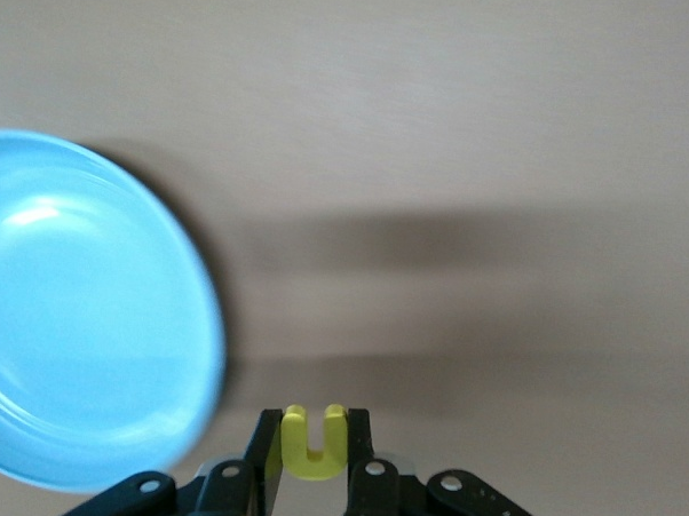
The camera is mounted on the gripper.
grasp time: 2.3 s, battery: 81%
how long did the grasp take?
2.3 s
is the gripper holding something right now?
yes, it has a small piece pinched between its jaws.
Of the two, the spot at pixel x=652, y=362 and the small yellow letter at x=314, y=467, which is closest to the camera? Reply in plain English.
Out of the spot at pixel x=652, y=362 and the small yellow letter at x=314, y=467, closest to the camera is the small yellow letter at x=314, y=467.
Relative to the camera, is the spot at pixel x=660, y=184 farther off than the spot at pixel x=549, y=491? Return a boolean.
False
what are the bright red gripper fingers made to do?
they're black, not red, and they grip things
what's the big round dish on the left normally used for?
serving or holding food
